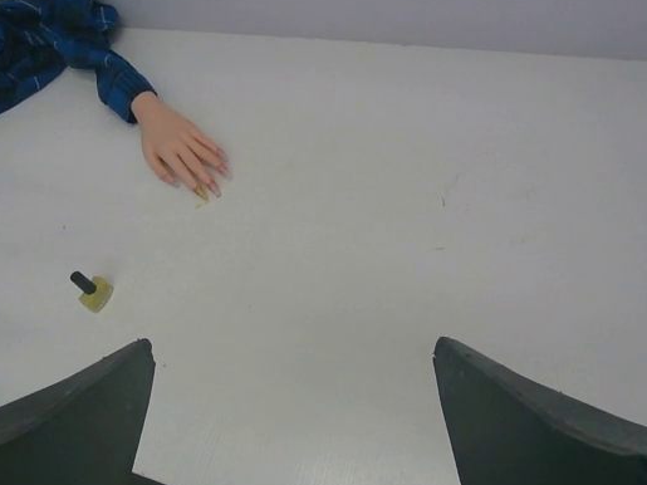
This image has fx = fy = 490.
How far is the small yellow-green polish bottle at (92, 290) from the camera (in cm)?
61.8
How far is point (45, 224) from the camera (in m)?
0.717
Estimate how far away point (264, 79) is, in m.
0.779
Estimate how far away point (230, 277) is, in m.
0.625
